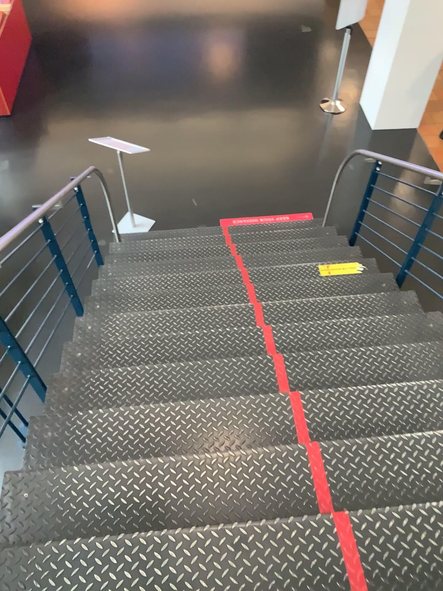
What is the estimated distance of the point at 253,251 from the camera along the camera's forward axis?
4.21 m

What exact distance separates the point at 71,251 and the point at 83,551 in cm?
327

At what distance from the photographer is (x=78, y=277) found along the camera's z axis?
3.92 m

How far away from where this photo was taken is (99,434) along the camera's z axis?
201 cm

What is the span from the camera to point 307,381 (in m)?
2.32

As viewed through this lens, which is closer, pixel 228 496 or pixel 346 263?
pixel 228 496

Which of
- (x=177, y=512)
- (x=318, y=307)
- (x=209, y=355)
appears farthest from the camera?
(x=318, y=307)

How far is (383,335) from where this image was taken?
9.00 feet

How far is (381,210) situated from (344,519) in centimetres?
280

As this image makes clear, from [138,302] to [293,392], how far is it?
146 cm

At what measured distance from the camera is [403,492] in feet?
5.53

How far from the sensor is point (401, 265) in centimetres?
331

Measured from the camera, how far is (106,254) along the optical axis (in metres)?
4.41

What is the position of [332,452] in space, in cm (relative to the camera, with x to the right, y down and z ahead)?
(42, 61, 186)

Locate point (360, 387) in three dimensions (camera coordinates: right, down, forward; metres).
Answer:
(0.64, 0.45, 2.26)

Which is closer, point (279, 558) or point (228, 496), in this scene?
point (279, 558)

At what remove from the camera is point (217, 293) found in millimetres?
3414

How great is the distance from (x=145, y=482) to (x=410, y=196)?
8.23ft

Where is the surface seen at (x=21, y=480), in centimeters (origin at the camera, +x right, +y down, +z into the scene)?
(-71, 68, 175)

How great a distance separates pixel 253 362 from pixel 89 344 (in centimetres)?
94

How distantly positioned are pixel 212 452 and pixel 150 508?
13.0 inches

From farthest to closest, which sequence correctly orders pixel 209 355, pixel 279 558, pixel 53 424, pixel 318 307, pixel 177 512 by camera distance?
pixel 318 307 → pixel 209 355 → pixel 53 424 → pixel 177 512 → pixel 279 558

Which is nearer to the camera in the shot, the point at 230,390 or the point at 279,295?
the point at 230,390
